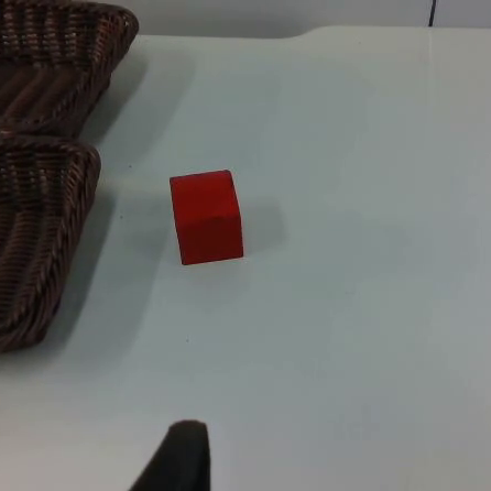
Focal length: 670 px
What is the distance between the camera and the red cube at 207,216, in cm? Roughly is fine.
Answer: Approximately 48 cm.
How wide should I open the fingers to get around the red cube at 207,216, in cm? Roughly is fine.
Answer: That'd be about 5 cm.
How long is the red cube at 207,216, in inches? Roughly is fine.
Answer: I'd put the red cube at 207,216 at 3 in.
